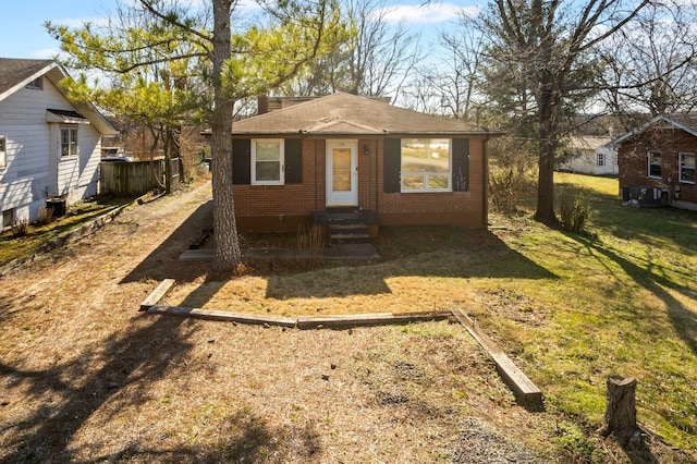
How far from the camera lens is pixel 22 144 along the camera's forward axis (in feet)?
48.2

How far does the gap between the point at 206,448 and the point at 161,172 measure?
71.1 feet

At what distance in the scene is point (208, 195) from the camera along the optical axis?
72.2 feet

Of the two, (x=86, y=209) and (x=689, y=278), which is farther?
(x=86, y=209)

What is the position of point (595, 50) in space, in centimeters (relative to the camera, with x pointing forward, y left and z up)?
(1434, -756, 556)

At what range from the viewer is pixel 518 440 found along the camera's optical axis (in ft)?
13.9

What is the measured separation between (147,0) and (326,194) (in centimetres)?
695

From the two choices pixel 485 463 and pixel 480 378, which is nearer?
pixel 485 463

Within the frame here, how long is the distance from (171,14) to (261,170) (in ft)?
19.4

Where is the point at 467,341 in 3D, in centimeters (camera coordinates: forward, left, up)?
(626, -160, -146)

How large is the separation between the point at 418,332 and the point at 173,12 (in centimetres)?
661

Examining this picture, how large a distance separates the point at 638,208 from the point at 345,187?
1752 cm

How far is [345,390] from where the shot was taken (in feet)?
16.6

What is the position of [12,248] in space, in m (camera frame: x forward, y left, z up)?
(11.43, 8.20, -0.41)

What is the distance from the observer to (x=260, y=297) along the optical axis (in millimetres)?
8148

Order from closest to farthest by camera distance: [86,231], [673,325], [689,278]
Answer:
[673,325] < [689,278] < [86,231]

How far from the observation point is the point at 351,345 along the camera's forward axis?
6.22 metres

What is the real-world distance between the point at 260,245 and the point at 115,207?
8986mm

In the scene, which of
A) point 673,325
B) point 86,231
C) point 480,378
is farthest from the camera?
point 86,231

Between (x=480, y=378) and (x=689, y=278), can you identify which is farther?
(x=689, y=278)

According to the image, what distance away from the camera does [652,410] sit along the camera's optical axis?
4.98 metres

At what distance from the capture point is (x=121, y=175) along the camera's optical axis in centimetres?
2180

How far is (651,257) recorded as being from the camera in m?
13.5
